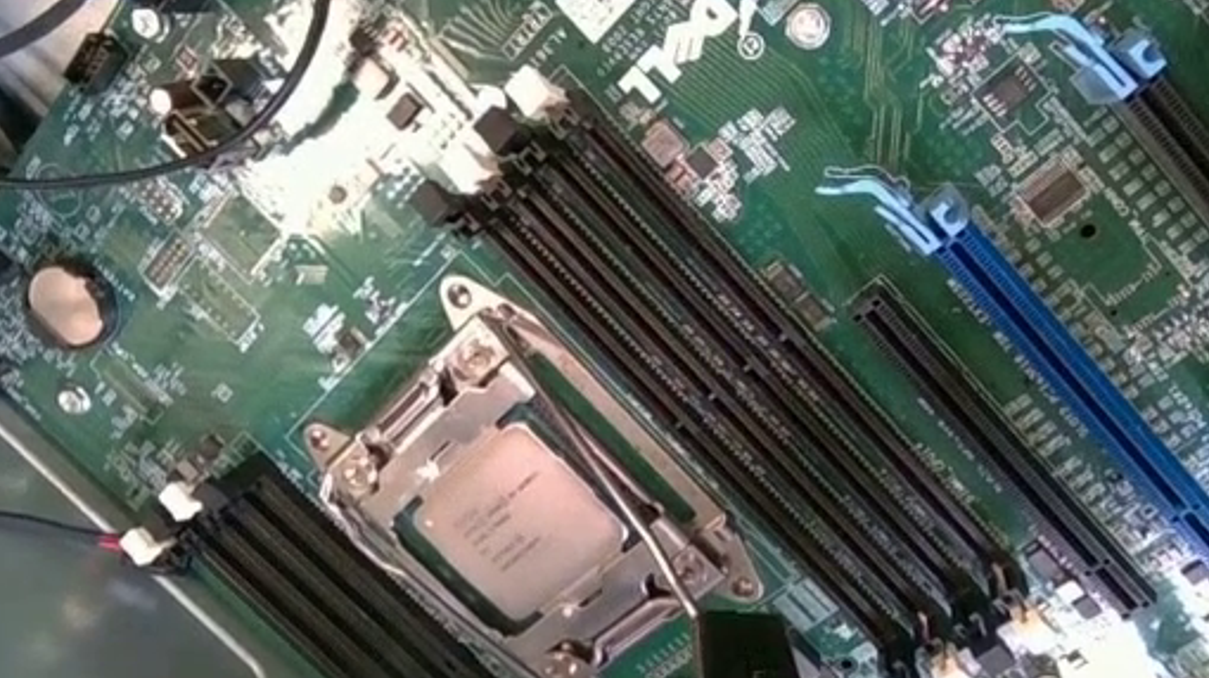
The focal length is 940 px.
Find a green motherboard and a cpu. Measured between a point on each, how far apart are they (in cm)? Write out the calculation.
Green motherboard: pixel (695, 114), depth: about 18.8 cm
Cpu: pixel (506, 515), depth: about 22.1 cm
Gap in the image plane: about 9.6 cm
Depth gap = 22.1 - 18.8 = 3.3 cm
Total distance = sqrt(gap in the image plane^2 + depth gap^2) = sqrt(9.6^2 + 3.3^2) = 10.2 cm
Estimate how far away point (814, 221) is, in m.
0.191
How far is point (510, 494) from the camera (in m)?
0.219
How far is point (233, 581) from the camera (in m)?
0.250
